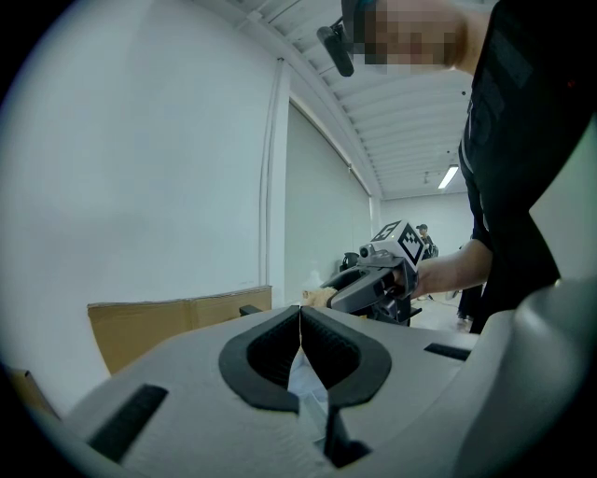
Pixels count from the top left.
Which sits closer to the camera, the spot at (374,117) or the spot at (352,187), in this frame? Reply in plain English.
=> I'd say the spot at (374,117).
I want to know how far the spot at (294,179) is from the camera. In feet, please. Reply in plain English.
=> I'd estimate 4 feet.
How far does the spot at (313,137) lie from the point of view of this shot? In feet, please. Reply in plain English.
=> Roughly 5 feet from the viewpoint.
How far is the spot at (313,137) from the spot at (374,117)? In feet, please. Reply in plain English.
=> About 4 feet, straight-line.
depth of the spot at (375,204)
In feet, please. Reply in plain English.
=> It's roughly 12 feet from the lens.
If I'm looking through this camera, how far away is the spot at (255,127)? In feet, please. Reply in plain English.
=> 2 feet or so.
Roughly how far is the spot at (352,187) from the spot at (249,207) in the actual scene? In feet, please. Reply in plain English.
=> I get 8 feet.
the camera and the spot at (249,207) less than 2.6 feet apart?
=> yes
